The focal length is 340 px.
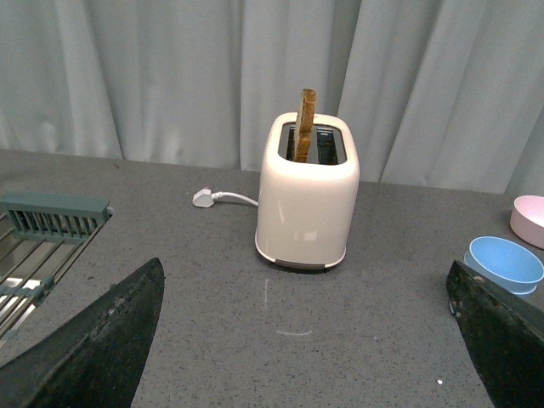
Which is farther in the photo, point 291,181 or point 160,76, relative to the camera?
point 160,76

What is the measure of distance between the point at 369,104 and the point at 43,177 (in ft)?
2.18

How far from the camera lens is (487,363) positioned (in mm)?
83

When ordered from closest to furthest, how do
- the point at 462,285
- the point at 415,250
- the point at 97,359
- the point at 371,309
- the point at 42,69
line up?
the point at 97,359 < the point at 462,285 < the point at 371,309 < the point at 415,250 < the point at 42,69

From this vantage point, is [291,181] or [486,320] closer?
[486,320]

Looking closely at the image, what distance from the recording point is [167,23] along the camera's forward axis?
606 millimetres

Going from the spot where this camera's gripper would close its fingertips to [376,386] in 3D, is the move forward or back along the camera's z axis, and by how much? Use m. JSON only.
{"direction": "forward", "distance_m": 0.259}

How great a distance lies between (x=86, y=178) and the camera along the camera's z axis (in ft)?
2.26

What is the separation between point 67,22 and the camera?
1.988ft

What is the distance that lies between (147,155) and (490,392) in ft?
2.55

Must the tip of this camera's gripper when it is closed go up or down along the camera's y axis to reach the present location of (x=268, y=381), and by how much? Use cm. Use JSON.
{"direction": "down", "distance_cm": 16.5}

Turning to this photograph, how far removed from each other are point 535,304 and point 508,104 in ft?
1.18

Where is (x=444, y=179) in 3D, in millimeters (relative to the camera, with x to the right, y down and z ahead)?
(367, -62, 717)

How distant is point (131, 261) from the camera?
0.50 meters

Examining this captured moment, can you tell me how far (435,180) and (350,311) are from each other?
418mm

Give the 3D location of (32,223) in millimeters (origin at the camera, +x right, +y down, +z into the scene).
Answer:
(-439, 26, 618)

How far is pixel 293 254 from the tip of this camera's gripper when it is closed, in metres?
0.37

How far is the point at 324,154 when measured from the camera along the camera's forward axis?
50.3cm

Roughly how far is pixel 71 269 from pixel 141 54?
41.6cm

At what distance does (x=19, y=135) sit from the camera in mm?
761

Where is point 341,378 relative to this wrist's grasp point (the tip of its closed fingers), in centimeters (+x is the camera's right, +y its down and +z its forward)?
(6.5, 16.6, 26.4)

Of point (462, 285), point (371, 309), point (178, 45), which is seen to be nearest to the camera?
point (462, 285)

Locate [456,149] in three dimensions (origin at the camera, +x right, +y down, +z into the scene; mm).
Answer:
(370, -120, 675)

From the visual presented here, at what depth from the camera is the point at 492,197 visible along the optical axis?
70.6 cm

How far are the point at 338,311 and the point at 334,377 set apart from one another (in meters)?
0.09

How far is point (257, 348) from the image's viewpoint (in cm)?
38.9
